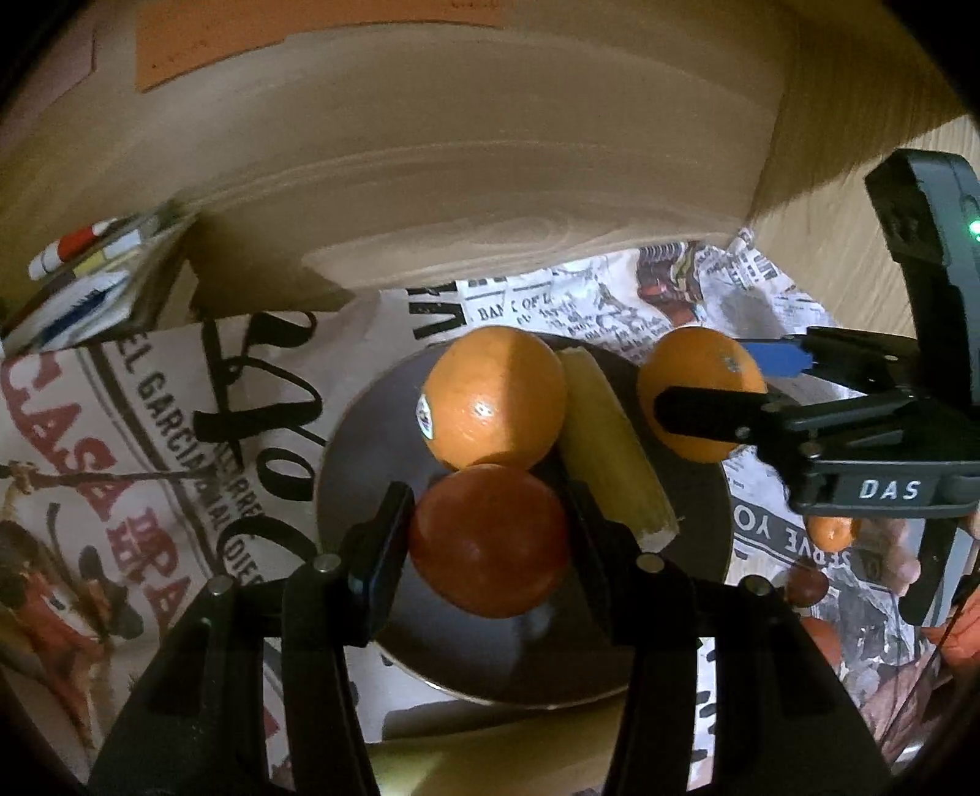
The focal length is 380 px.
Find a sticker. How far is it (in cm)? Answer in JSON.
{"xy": [425, 416], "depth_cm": 14.8}
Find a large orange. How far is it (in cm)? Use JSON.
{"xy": [696, 359], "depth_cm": 13.6}
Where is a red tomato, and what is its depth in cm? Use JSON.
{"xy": [490, 542], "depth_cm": 9.2}
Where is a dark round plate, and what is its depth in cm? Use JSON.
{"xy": [466, 667], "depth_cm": 10.9}
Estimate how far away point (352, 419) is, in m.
0.178
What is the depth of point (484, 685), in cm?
10.3
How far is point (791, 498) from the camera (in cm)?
7.6
